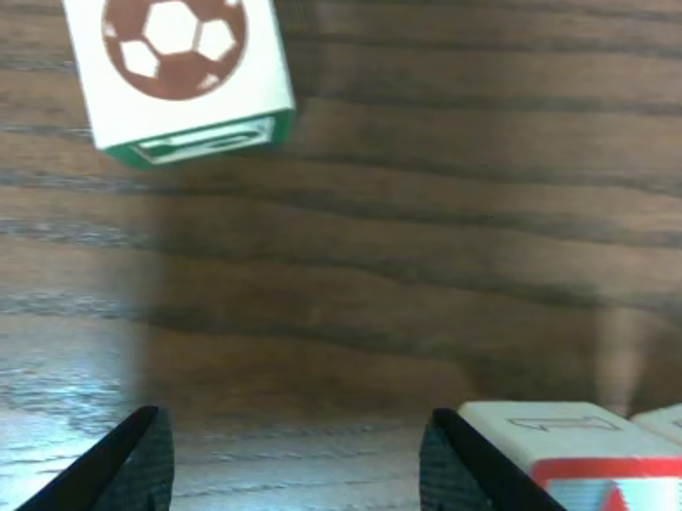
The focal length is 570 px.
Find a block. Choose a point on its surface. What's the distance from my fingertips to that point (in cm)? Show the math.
Where the fingertips would meet: at (286, 437), depth ~ 9.5 cm
Block: at (173, 27), depth ~ 8.2 cm
Forward = object depth - fingertip depth = 8.2 - 9.5 = -1.3 cm
Right of the fingertips ~ -1.6 cm
Down from the fingertips ~ -6.4 cm
Straight-line distance = sqrt(forward**2 + right**2 + down**2) = sqrt((-1.3)**2 + (-1.6)**2 + (-6.4)**2) = 6.7 cm
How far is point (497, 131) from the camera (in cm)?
11.6
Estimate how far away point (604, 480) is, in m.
0.085
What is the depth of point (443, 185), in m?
0.115
